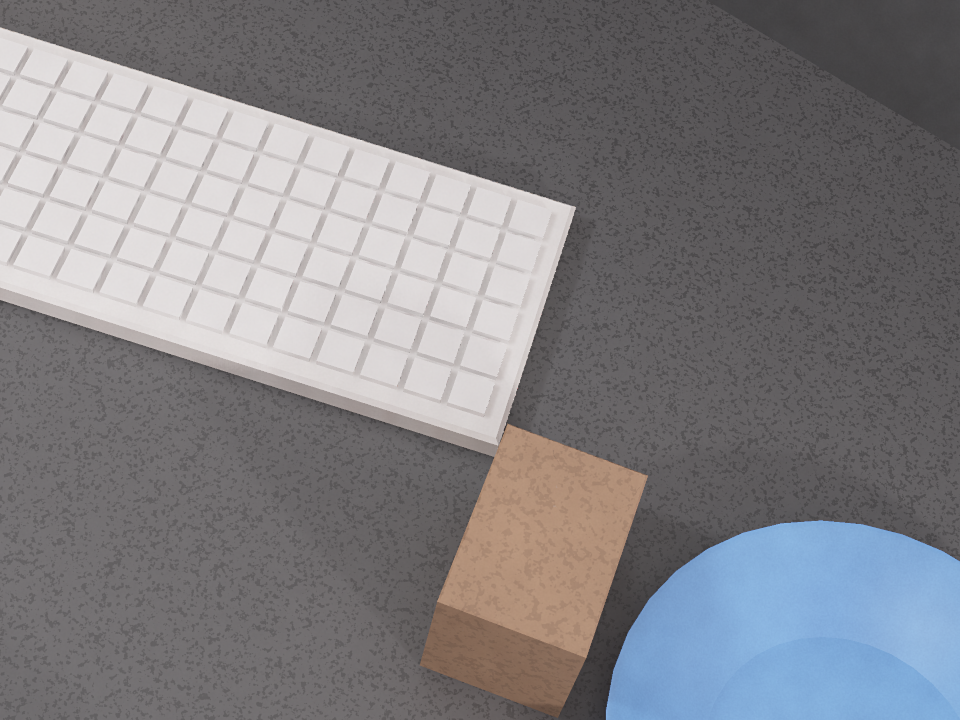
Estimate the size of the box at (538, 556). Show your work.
Real size ~ 10.0 cm
Endpoints: (488, 691), (578, 450)
Size in pixels = sqrt((578 - 488)**2 + (691 - 450)**2) = 257 px
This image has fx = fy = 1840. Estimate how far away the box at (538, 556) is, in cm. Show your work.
Distance from the camera = focal length * real size / size in pixels = 1840 * 10.0 / 257 = 71.6 cm
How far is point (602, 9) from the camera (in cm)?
90.8
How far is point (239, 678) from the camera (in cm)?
70.3
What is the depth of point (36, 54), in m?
0.825
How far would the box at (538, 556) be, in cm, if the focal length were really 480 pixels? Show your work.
Distance from the camera = focal length * real size / size in pixels = 480 * 10.0 / 257 = 18.7 cm
